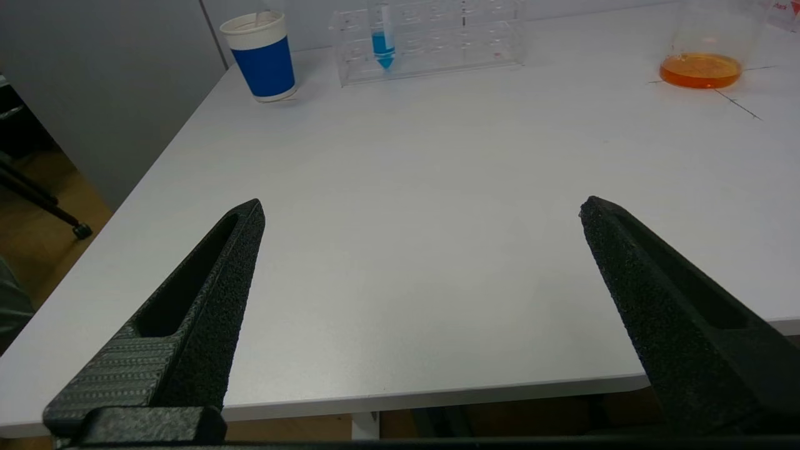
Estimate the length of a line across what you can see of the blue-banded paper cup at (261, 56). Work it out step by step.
Real size: about 6.4 cm
Endpoints: (236, 61), (289, 52)
Size in pixels = sqrt((289 - 236)^2 + (61 - 52)^2) = 54 px
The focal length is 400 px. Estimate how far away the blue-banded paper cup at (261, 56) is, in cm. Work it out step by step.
Distance = focal length * real size / size in pixels = 400 * 6.4 / 54 = 47.4 cm
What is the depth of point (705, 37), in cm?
39.2
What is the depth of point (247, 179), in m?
0.39
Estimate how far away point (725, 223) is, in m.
0.27
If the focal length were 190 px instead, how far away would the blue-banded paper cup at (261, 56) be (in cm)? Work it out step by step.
Distance = focal length * real size / size in pixels = 190 * 6.4 / 54 = 22.5 cm
